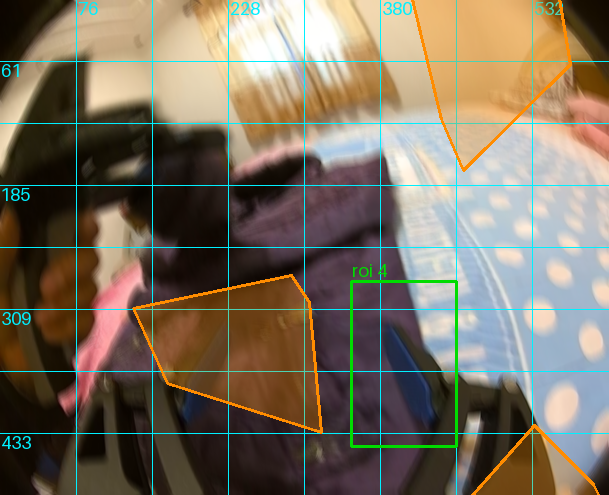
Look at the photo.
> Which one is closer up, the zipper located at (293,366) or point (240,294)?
The zipper located at (293,366)
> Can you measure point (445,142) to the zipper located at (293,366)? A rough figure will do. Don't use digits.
Sixty centimetres
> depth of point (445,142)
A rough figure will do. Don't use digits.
Forty-six centimetres
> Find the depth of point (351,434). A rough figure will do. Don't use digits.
Ten centimetres
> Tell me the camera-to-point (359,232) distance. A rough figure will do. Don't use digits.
Twenty-five centimetres
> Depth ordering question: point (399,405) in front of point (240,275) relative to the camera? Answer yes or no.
Yes
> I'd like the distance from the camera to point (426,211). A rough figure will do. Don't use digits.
Twenty-seven centimetres
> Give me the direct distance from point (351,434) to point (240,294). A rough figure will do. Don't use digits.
Eighteen centimetres
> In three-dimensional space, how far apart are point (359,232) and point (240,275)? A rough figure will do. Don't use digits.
Fourteen centimetres
